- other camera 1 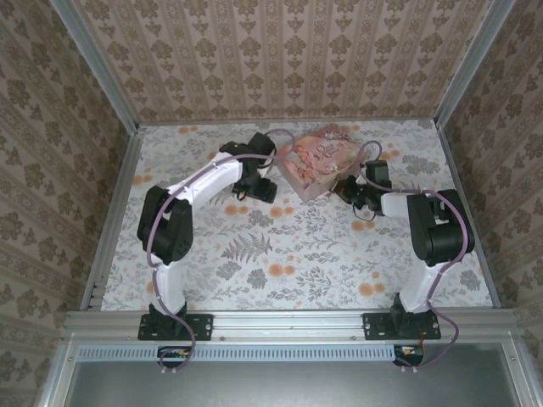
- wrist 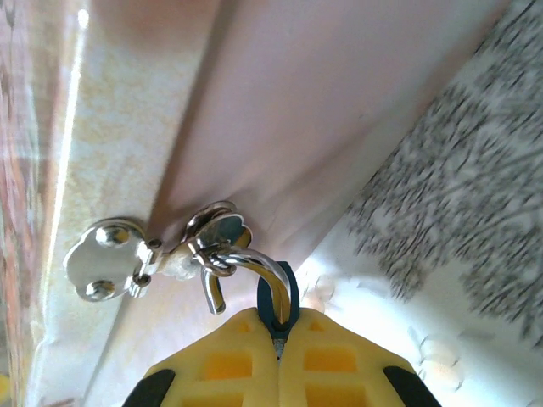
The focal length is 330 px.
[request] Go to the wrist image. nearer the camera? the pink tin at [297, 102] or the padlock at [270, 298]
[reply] the pink tin
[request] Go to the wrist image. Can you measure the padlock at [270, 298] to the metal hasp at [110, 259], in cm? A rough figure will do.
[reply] 4 cm
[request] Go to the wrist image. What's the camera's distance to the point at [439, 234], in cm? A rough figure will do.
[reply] 9 cm
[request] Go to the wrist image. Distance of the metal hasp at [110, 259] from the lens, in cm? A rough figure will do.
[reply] 7 cm
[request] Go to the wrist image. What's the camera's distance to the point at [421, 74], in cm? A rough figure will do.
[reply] 7 cm
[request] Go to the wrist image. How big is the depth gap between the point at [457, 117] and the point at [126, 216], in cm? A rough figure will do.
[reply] 2 cm
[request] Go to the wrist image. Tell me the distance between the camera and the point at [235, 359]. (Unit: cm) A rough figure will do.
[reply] 7 cm
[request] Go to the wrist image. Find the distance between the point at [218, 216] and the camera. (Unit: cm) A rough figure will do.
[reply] 7 cm
